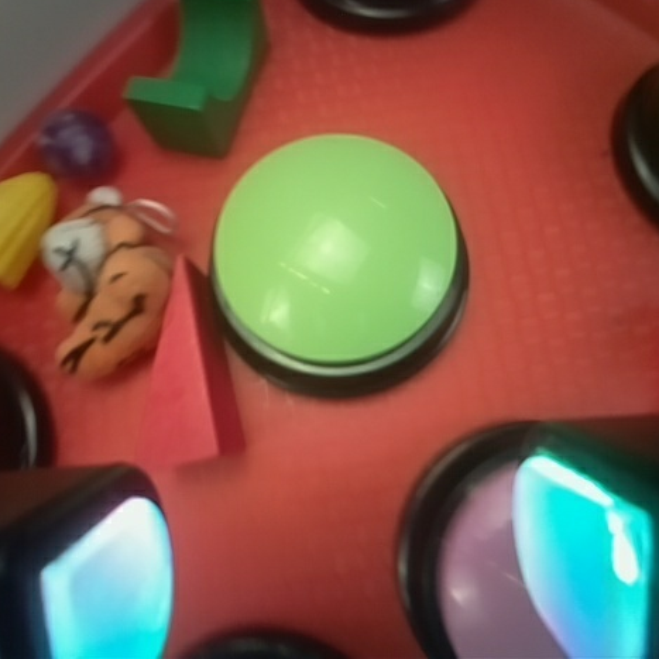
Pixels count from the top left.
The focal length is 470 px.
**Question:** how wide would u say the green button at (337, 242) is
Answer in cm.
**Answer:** 6.9

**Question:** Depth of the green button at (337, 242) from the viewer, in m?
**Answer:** 0.131

